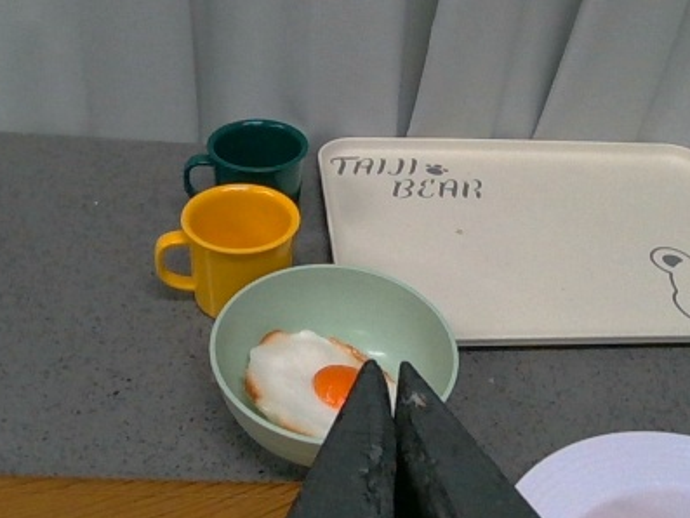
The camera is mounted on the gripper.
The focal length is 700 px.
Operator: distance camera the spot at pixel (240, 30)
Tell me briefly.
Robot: Depth: 614 mm.
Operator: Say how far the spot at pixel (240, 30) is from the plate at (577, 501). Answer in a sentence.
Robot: My estimate is 469 mm.
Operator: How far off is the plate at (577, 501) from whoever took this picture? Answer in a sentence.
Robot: Its depth is about 345 mm.
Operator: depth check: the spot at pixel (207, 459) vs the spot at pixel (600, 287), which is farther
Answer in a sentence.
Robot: The spot at pixel (600, 287) is further away.
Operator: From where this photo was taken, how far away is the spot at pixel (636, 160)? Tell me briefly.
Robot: Maybe 693 mm.
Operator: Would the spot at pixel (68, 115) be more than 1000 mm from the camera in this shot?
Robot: no
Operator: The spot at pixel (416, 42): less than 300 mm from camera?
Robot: no
